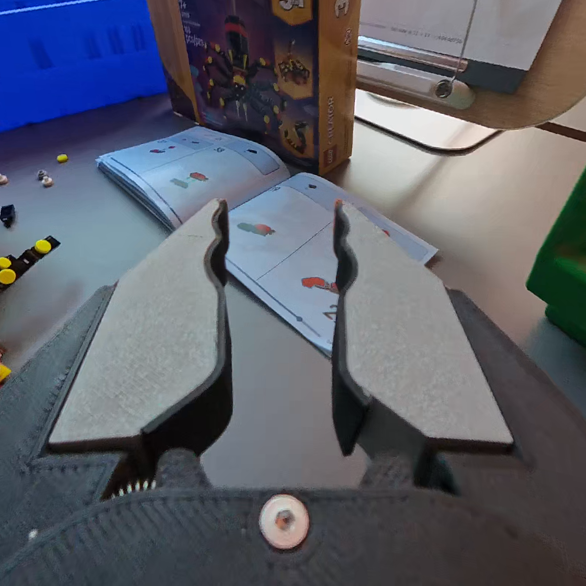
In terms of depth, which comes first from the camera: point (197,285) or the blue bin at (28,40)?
point (197,285)
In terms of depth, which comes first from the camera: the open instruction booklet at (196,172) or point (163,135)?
open instruction booklet at (196,172)
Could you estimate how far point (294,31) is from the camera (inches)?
10
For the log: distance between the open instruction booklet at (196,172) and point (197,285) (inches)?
9
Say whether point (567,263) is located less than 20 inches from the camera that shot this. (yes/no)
yes
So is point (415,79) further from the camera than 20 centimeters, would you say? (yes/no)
yes
